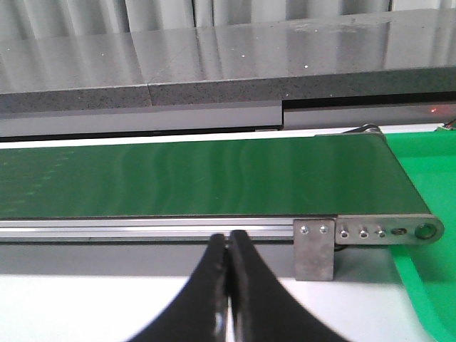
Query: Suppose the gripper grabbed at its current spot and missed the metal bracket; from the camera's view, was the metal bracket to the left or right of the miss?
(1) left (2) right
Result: (2)
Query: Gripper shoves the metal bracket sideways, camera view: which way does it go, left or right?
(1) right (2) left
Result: (1)
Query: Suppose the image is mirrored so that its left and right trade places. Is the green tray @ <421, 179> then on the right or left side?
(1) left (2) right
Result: (1)
